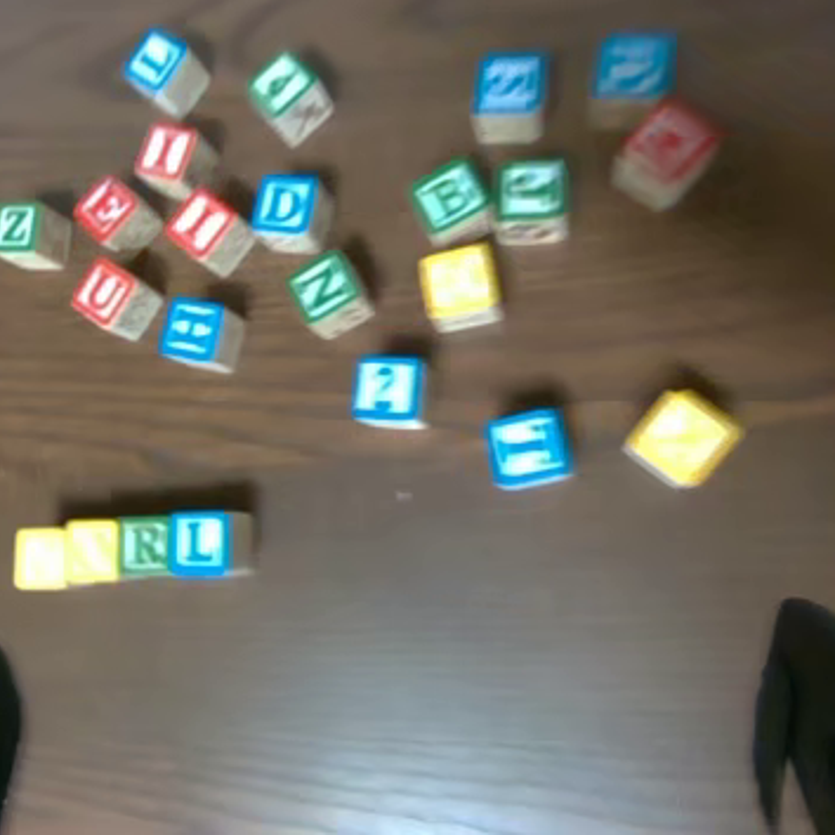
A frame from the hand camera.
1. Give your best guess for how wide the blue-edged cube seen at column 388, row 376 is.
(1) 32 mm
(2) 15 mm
(1)
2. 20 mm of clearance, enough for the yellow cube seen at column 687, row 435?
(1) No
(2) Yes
(1)
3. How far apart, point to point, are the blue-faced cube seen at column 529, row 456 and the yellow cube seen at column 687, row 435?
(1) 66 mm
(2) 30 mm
(1)
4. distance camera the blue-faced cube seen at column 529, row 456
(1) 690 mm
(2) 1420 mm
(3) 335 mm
(3)
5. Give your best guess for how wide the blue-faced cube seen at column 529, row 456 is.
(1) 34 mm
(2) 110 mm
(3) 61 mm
(1)
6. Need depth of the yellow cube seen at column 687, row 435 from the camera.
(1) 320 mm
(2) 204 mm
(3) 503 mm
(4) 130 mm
(1)
